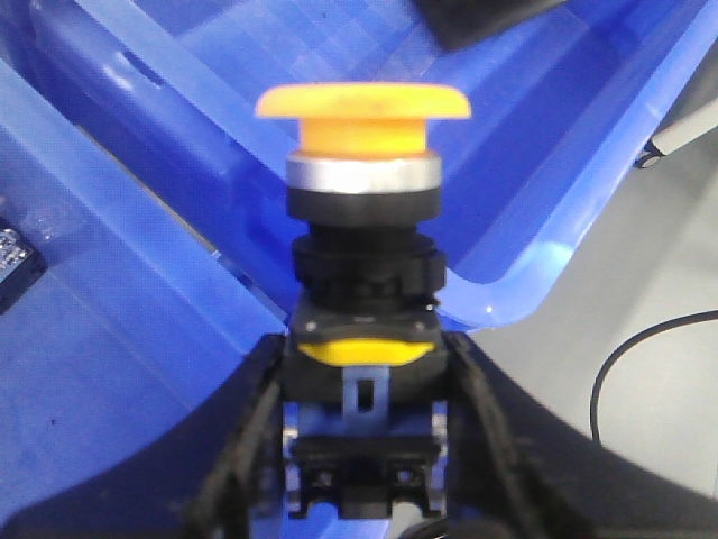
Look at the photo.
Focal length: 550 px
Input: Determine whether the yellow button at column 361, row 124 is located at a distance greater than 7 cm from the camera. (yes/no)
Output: Yes
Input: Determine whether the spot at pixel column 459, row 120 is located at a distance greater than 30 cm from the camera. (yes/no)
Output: Yes
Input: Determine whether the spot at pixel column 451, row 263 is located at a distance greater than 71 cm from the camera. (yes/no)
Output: No
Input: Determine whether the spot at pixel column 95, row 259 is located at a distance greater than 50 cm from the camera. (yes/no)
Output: No
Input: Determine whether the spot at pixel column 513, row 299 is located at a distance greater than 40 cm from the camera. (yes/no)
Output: No
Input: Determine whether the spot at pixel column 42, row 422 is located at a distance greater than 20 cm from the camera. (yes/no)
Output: Yes
